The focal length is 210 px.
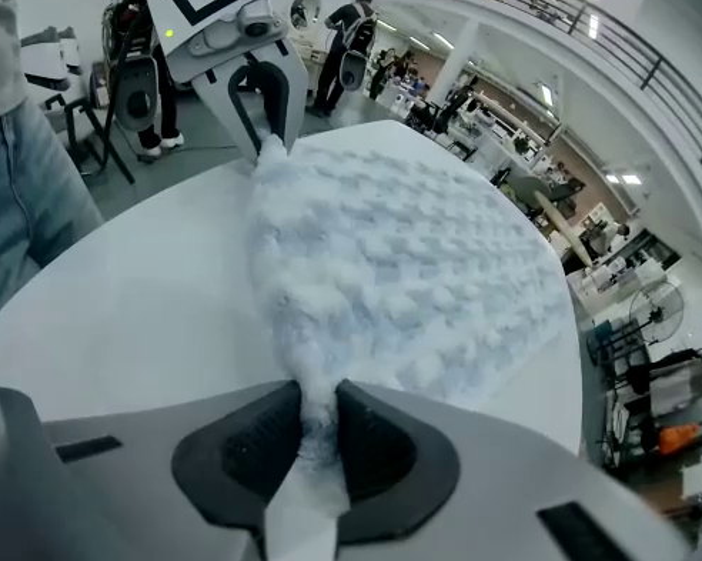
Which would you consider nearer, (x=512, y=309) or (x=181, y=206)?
(x=181, y=206)

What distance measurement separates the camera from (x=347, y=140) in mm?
304

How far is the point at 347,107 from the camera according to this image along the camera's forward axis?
288.7 centimetres

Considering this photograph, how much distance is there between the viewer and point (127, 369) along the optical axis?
8.2 cm

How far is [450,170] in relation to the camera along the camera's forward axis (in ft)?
1.32

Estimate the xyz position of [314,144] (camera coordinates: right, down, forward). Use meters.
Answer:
(-0.046, -0.187, 0.263)

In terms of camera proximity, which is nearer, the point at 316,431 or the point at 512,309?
the point at 316,431

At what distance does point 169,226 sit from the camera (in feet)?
0.45

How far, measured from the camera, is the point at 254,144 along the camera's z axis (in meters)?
0.17

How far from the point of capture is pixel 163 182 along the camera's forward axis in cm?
104.9

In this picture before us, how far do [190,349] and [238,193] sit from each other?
0.14m

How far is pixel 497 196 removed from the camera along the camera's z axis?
463 mm

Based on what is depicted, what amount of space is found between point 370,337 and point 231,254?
11.8cm

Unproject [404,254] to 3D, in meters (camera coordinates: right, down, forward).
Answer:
(0.050, -0.024, 0.201)

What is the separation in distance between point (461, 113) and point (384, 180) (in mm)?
4871

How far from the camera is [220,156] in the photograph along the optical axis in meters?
1.36

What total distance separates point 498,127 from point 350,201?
516.4 cm

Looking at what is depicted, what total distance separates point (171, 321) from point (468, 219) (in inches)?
14.48

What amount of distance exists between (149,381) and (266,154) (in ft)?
0.65

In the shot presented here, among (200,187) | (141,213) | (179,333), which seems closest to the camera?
(179,333)

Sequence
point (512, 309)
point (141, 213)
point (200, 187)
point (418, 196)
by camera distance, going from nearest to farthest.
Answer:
point (141, 213) → point (200, 187) → point (512, 309) → point (418, 196)

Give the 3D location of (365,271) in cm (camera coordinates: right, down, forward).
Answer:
(1.2, -0.7, 17.3)

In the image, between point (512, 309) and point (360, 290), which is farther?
point (512, 309)
